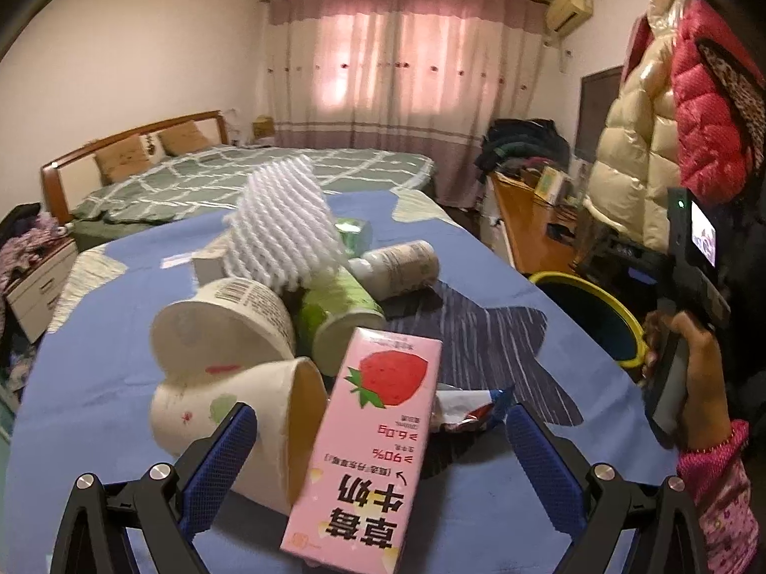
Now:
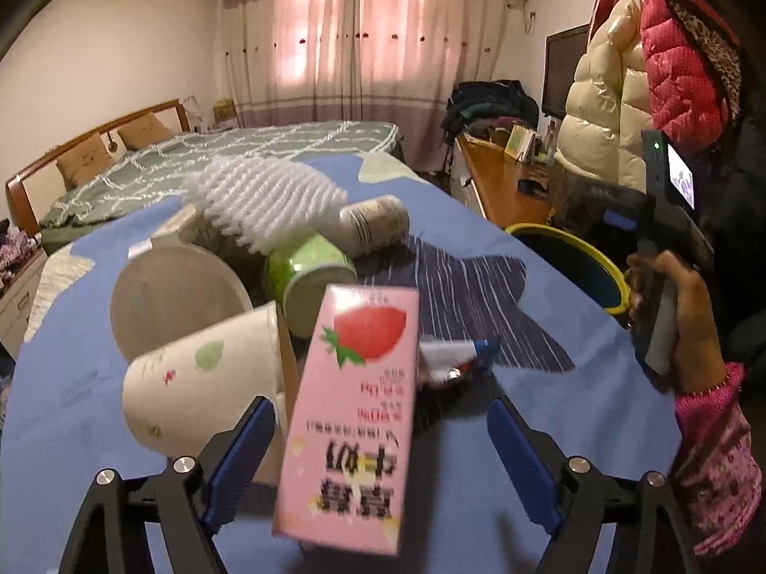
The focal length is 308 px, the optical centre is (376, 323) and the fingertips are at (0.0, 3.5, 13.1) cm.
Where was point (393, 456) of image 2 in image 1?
[401, 493]
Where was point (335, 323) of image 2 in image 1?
[361, 365]
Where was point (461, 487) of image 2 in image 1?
[464, 527]
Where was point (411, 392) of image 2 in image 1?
[424, 436]
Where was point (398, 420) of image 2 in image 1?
[409, 461]
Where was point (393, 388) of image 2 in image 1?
[408, 431]
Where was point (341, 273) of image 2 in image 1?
[370, 319]
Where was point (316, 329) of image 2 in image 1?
[342, 370]
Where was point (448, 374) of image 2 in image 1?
[463, 419]
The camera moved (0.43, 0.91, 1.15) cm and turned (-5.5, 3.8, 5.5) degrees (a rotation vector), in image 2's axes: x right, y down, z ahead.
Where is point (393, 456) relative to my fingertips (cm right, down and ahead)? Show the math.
Match in image 1: (401, 493)
Lens distortion: too large to triangulate
Estimated depth ≈ 10.4 cm
Right of the camera ≈ 0.6 cm
Down from the camera ≈ 4.8 cm
Offset = (right, down, depth) − fingertips = (0.6, 4.8, 10.4) − (0.0, 3.5, 13.1) = (0.6, 1.3, -2.7) cm
Between the fingers? maybe
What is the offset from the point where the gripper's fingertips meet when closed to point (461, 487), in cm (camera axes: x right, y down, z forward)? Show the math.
Match in image 1: (464, 527)
Lens distortion: too large to triangulate
Estimated depth ≈ 14.0 cm
Right of the camera ≈ 4.4 cm
Down from the camera ≈ 8.6 cm
Offset = (right, down, depth) − fingertips = (4.4, 8.6, 14.0) − (0.0, 3.5, 13.1) = (4.4, 5.1, 0.9) cm
Between the fingers? no
